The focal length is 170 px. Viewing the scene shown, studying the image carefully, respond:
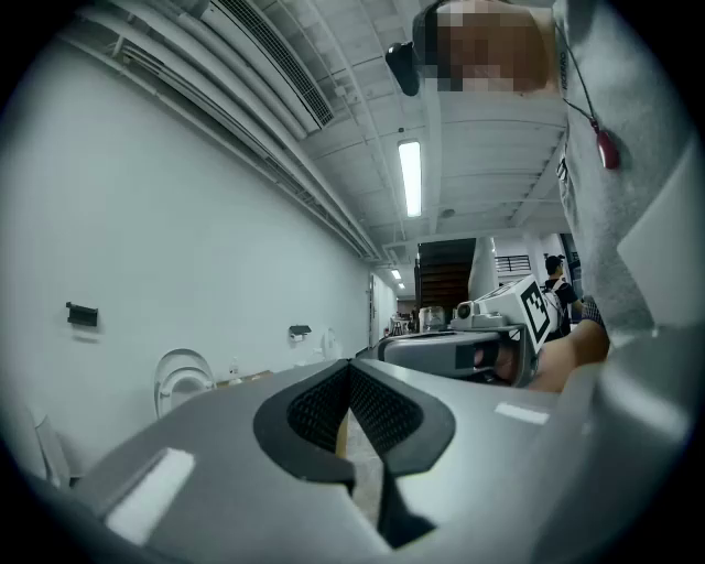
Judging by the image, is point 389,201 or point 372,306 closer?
point 389,201

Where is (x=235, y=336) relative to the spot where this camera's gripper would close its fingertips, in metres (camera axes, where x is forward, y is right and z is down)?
(1.004, -0.884, 0.406)

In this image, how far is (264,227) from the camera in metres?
1.512

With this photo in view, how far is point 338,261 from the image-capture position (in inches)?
115.55

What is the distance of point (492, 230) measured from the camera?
2.479 meters

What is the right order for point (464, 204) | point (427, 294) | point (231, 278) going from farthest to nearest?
point (427, 294), point (464, 204), point (231, 278)

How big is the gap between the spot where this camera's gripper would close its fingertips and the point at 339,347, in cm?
231.3

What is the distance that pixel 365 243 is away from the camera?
326.9 cm

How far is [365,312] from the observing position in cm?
392.1

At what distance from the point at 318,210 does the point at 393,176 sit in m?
1.117

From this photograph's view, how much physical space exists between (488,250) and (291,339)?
390.3cm

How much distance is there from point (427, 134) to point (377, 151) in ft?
1.920

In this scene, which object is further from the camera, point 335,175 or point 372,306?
point 372,306

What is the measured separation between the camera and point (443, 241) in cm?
328.2

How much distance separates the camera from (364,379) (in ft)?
0.283

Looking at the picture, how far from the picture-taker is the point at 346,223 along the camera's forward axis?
98.41 inches

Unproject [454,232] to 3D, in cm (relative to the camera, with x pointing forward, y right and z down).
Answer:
(288.4, 212.7, -89.5)

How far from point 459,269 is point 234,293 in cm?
449.1

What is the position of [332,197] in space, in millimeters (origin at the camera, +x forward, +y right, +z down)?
(1857, -178, -961)

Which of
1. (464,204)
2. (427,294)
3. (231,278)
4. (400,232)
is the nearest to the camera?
(231,278)

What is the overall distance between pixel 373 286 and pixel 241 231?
371.4cm

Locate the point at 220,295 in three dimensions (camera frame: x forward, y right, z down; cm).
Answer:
(105.9, -94.2, 13.3)

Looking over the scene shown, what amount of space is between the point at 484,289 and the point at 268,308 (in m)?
3.977

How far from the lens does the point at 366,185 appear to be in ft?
7.137

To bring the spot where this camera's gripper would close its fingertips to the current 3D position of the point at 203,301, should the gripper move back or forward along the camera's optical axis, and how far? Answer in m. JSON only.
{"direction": "forward", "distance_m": 0.819}

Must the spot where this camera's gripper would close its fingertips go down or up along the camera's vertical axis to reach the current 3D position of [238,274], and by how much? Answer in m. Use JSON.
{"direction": "up", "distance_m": 0.079}

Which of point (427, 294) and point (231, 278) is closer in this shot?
point (231, 278)
